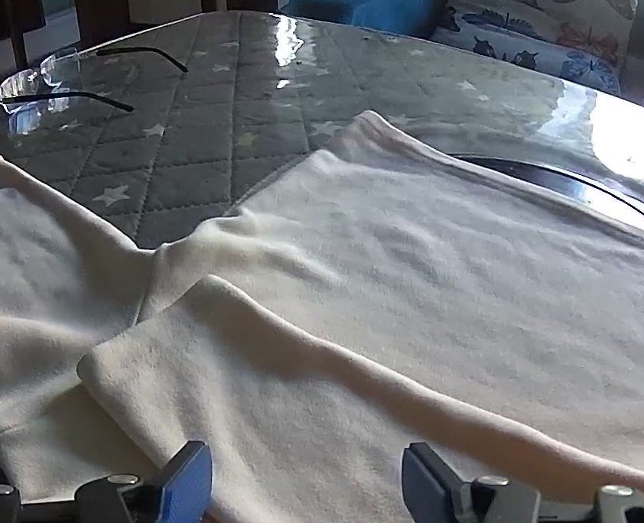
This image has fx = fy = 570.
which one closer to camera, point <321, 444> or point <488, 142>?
Point <321, 444>
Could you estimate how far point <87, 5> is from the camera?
284.0 centimeters
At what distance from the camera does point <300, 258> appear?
28.1 centimeters
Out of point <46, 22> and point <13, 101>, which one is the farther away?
Point <46, 22>
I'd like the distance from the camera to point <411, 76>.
52.6 centimeters
